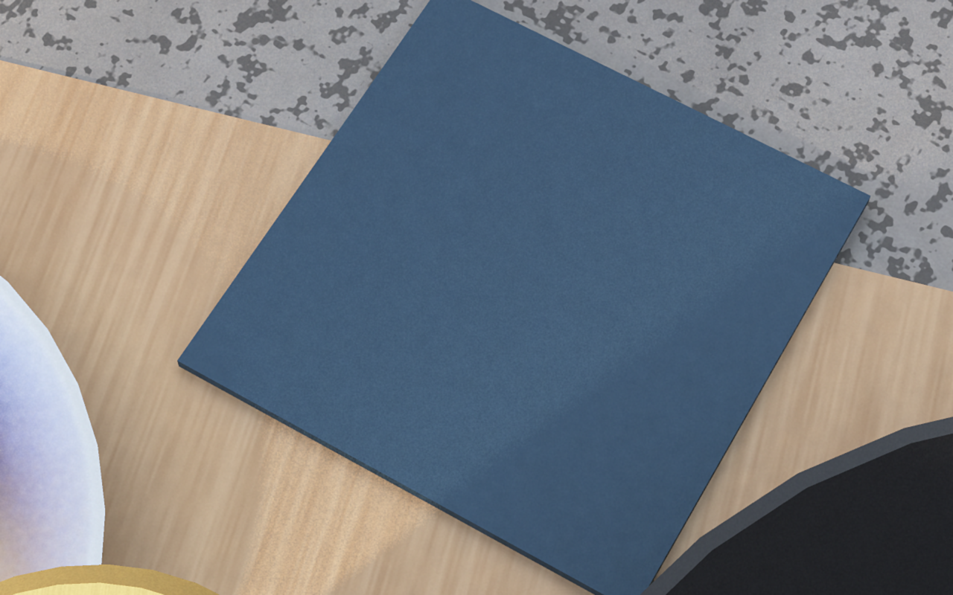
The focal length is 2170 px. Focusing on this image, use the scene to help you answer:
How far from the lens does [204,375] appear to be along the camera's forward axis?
42.8 cm

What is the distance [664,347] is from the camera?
1.416 feet

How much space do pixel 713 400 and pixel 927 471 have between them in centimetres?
5.6

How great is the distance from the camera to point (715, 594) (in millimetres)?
374

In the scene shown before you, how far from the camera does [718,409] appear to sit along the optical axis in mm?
426

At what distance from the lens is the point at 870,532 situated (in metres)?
0.385

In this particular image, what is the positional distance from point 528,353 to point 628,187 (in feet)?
0.141

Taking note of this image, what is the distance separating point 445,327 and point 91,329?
0.233ft

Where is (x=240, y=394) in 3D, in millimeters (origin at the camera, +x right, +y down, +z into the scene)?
(-46, 19, 427)

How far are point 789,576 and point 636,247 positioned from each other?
87 millimetres

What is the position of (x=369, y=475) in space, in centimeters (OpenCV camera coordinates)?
(-2.1, 3.5, 42.2)

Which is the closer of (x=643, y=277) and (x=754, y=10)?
(x=643, y=277)

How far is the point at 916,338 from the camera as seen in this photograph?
0.436 meters

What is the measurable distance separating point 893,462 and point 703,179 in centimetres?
9.1

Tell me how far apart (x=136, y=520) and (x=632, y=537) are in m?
0.095

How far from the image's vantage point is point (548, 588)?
41.3cm

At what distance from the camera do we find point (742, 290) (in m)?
0.437

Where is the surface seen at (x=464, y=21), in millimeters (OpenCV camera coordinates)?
(-3, -59, 465)

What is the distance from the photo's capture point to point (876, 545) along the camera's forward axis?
1.271 ft
